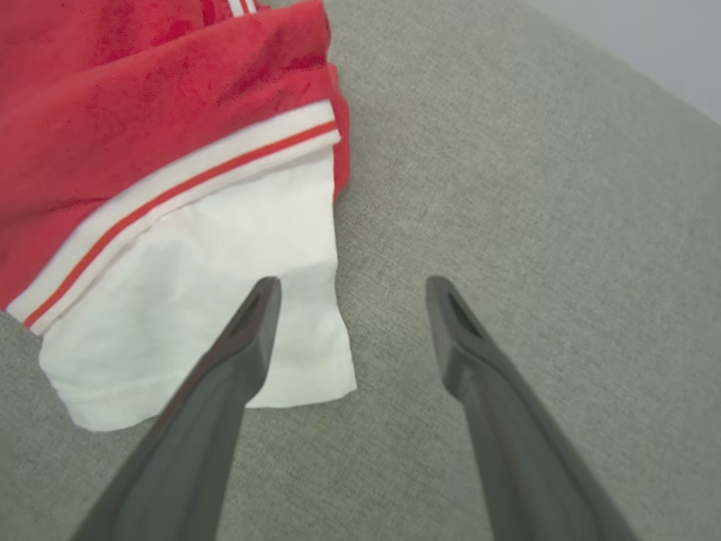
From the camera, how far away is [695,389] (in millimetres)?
208

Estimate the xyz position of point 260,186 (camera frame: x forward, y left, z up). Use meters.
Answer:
(0.152, 0.042, 0.035)

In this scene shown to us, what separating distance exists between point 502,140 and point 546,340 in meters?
0.123

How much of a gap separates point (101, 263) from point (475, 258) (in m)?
0.174

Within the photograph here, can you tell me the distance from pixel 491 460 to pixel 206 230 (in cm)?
12.8

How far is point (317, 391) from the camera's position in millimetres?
165

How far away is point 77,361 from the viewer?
0.448 feet

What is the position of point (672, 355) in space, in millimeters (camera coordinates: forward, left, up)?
(211, -180, -49)

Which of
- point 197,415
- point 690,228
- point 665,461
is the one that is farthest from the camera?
point 690,228

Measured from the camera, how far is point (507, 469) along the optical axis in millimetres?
63

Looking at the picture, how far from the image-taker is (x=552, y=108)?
0.817ft

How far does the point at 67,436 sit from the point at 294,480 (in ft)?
0.330

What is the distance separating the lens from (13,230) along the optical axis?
129 millimetres

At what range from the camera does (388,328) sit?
0.594 ft

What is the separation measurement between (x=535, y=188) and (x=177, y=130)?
19.5cm

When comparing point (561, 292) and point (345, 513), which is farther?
point (561, 292)

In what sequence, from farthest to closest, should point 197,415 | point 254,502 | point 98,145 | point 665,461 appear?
1. point 665,461
2. point 254,502
3. point 98,145
4. point 197,415

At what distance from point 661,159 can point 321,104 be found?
0.846 feet

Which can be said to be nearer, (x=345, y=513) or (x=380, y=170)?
(x=345, y=513)

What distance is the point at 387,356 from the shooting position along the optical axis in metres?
0.178

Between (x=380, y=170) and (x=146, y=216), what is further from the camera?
(x=380, y=170)

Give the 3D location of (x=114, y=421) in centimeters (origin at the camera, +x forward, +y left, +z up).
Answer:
(14.7, 10.2, -6.3)

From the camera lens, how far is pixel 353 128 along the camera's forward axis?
208 millimetres
